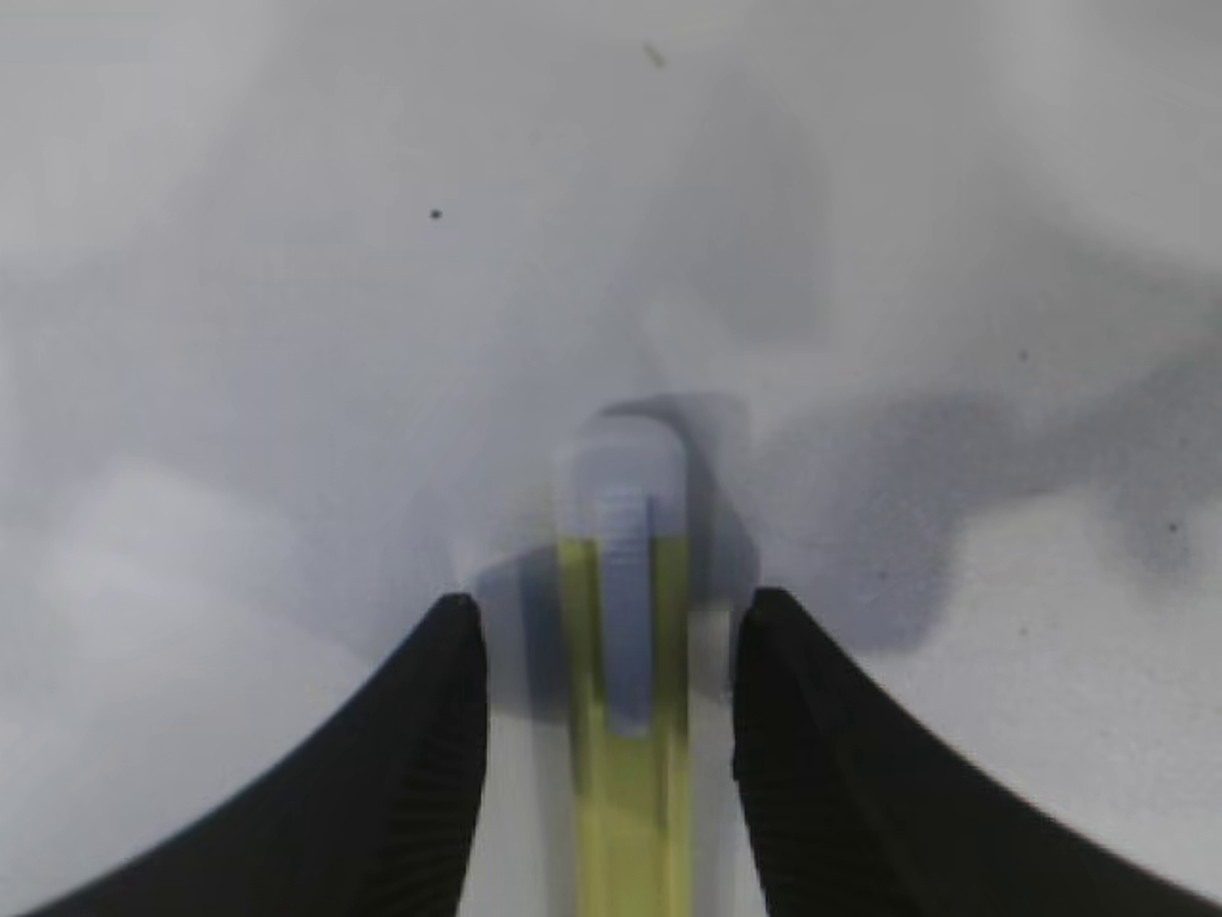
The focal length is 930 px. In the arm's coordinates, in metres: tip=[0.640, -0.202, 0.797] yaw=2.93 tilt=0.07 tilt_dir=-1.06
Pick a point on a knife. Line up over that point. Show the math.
Knife: at (627, 652)
Going straight down, the gripper lands at: (606, 620)
Offset right in the picture ~ 0.003 m
Offset up in the picture ~ 0.002 m
Picture right, in the arm's axes = (cos(yaw), sin(yaw)) = (cos(2.93), sin(2.93)) = (-0.978, 0.210)
Picture up, in the arm's axes = (-sin(yaw), cos(yaw)) = (-0.210, -0.978)
Move = offset right * picture right + offset up * picture up = 0.003 * (-0.978, 0.210) + 0.002 * (-0.210, -0.978) = (-0.003, -0.001) m
Target = tip + move = (0.640, -0.202) + (-0.003, -0.001) = (0.637, -0.203) m
Distance to move = sqrt((-0.003)**2 + (-0.001)**2) = 0.003 m
Lined up already (within 0.02 m)? 0.003 < 0.02, so yes
